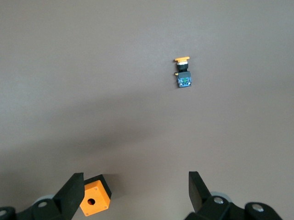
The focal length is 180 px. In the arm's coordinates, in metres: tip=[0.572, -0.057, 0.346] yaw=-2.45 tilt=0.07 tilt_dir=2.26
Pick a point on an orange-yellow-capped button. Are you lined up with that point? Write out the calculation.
Orange-yellow-capped button: at (183, 73)
Spot straight below the gripper: (142, 108)
Gap right in the picture ≈ 0.108 m
Gap up in the picture ≈ 0.096 m
Picture right, in the arm's axes = (cos(yaw), sin(yaw)) = (cos(-2.45), sin(-2.45)) = (-0.770, -0.638)
Picture up, in the arm's axes = (-sin(yaw), cos(yaw)) = (0.638, -0.770)
Move = gap right × picture right + gap up × picture up = 0.108 × (-0.770, -0.638) + 0.096 × (0.638, -0.770) = (-0.022, -0.143) m
Goal = tip + move = (0.572, -0.057) + (-0.022, -0.143) = (0.550, -0.200) m
Distance to move = √((-0.022)² + (-0.143)²) = 0.145 m
Lined up (within 0.02 m)? 0.145 ≥ 0.02, so no
